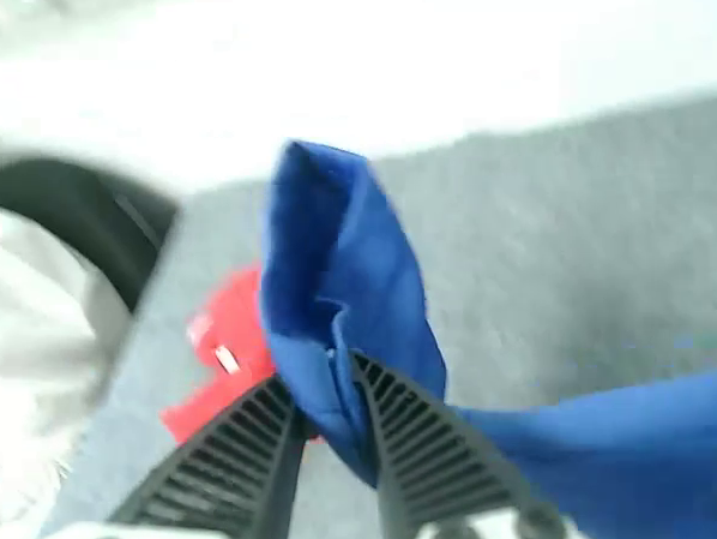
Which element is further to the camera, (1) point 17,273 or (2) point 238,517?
(1) point 17,273

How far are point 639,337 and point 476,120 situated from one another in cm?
26.5

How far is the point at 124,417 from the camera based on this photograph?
0.535 metres

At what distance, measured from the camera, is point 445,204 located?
0.525m

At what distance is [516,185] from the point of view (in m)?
0.503

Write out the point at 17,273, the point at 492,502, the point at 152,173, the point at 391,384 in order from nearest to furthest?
the point at 492,502
the point at 391,384
the point at 17,273
the point at 152,173

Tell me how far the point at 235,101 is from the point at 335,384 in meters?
0.515

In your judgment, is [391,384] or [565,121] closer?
[391,384]

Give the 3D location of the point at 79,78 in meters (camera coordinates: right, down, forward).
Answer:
(-0.302, -0.206, 0.593)

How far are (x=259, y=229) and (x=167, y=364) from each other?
6.96 inches

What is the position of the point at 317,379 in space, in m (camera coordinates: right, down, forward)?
(-0.009, 0.024, 0.115)

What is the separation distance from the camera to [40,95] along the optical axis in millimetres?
626

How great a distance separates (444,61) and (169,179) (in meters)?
0.398

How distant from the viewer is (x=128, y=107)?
0.616 meters

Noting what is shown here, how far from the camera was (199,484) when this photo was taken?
0.287 feet

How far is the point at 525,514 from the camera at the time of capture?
0.077 m

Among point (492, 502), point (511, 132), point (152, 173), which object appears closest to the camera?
point (492, 502)

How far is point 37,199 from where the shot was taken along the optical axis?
27.78 inches

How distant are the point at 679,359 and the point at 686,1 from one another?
0.876 feet

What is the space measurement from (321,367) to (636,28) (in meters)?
0.440

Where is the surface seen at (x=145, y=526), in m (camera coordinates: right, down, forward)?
(-0.031, 0.037, 0.079)

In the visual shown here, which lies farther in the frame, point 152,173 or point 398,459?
point 152,173

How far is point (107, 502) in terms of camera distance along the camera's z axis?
48.1 centimetres
